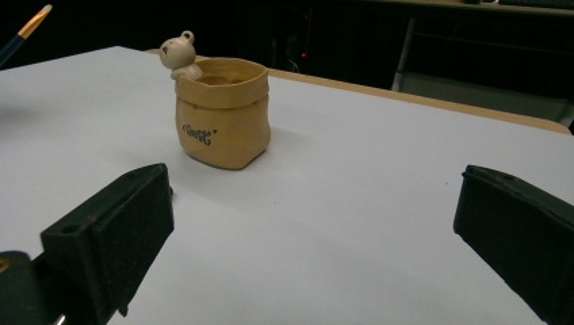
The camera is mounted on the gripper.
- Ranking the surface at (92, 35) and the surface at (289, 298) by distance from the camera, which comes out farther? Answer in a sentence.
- The surface at (92, 35) is further.
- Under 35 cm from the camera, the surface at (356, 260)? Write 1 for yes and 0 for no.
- 1
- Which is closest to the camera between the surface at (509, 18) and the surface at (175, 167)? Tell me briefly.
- The surface at (175, 167).
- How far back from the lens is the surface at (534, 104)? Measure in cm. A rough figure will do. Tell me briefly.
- Depth: 131 cm.
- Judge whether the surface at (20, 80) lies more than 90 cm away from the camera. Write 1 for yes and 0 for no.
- 0
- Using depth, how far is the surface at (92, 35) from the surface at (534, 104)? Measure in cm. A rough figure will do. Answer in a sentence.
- The distance is about 187 cm.
